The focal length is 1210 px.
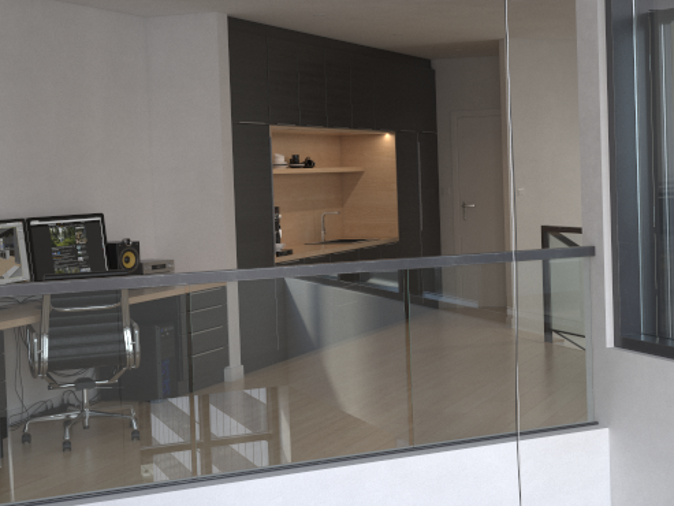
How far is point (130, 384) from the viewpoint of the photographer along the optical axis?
522cm

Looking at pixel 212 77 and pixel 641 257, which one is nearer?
pixel 641 257

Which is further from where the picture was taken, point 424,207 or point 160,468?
point 424,207

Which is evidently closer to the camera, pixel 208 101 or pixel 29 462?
pixel 29 462

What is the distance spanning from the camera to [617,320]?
5.87 m

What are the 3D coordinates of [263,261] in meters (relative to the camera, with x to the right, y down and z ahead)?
(-0.56, 0.07, 9.55)

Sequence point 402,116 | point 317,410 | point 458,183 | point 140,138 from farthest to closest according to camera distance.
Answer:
1. point 458,183
2. point 402,116
3. point 140,138
4. point 317,410

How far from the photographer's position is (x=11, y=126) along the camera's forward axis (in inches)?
309

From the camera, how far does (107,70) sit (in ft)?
28.7

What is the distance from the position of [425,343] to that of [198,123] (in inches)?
154

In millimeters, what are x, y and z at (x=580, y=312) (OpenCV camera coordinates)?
(1209, 298, 5957)

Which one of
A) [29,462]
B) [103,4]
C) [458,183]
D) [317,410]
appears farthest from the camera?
[458,183]

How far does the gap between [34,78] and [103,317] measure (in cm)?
335

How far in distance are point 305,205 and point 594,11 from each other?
5.97 meters

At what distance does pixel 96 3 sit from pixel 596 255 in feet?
13.7

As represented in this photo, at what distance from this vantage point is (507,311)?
581 centimetres

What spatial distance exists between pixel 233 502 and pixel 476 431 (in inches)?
48.4

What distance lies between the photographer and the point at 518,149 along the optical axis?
1118 centimetres

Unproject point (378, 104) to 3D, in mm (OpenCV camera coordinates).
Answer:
(395, -1422, 11618)

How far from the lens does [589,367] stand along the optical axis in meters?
5.99

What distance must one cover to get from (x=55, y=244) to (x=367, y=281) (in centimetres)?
314

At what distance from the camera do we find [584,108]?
19.6 feet

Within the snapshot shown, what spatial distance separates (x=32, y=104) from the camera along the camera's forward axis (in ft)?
26.3
